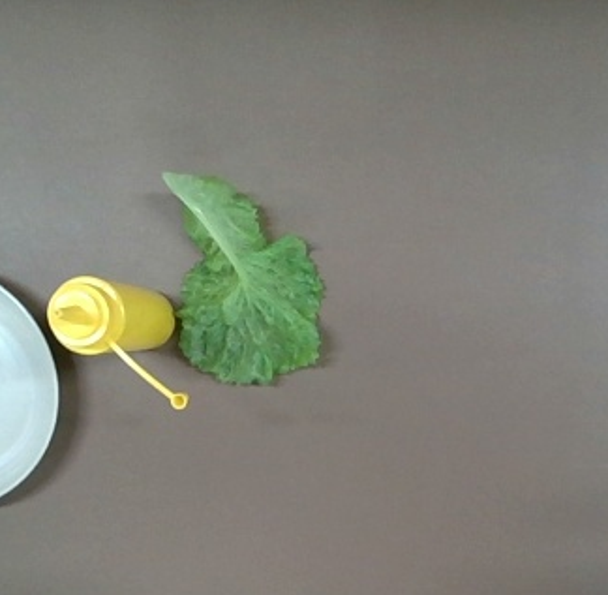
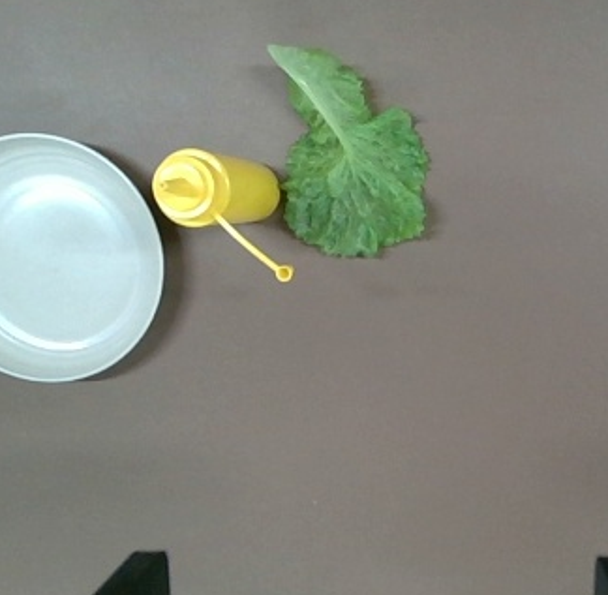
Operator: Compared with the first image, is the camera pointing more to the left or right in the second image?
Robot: left
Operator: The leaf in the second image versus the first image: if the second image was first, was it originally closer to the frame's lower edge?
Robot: no
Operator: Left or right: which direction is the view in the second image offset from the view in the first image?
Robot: left
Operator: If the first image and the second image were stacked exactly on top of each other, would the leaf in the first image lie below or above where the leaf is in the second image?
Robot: below
